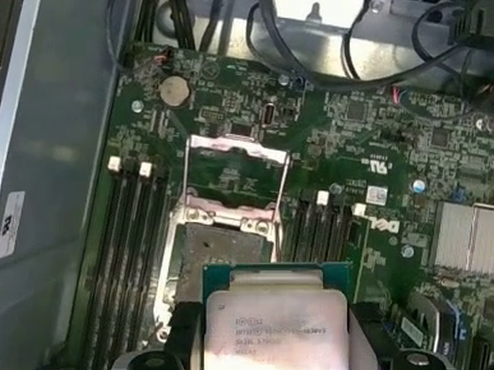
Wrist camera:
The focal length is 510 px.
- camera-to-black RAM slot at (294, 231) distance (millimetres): 332
